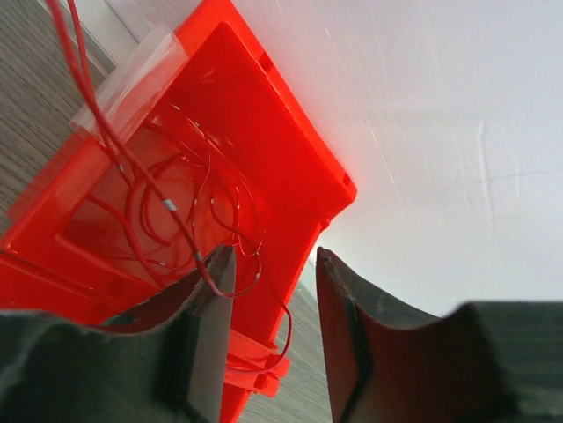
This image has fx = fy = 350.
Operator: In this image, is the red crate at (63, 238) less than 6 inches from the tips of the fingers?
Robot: yes
